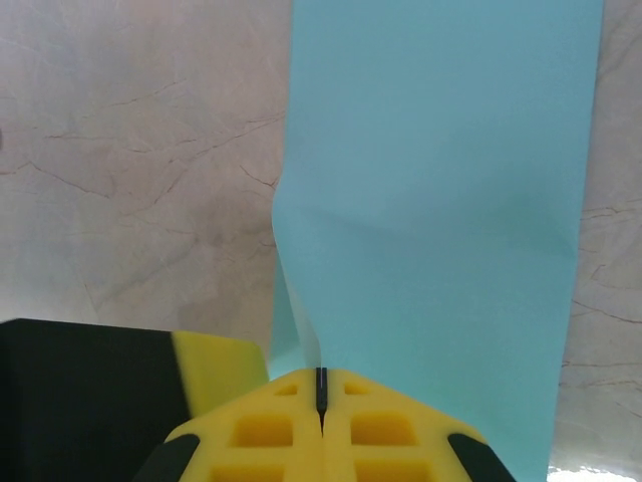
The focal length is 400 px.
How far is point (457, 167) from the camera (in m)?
0.121
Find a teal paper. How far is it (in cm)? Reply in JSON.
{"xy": [428, 198], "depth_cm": 12.4}
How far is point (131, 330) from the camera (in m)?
0.090
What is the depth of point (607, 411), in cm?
10.7
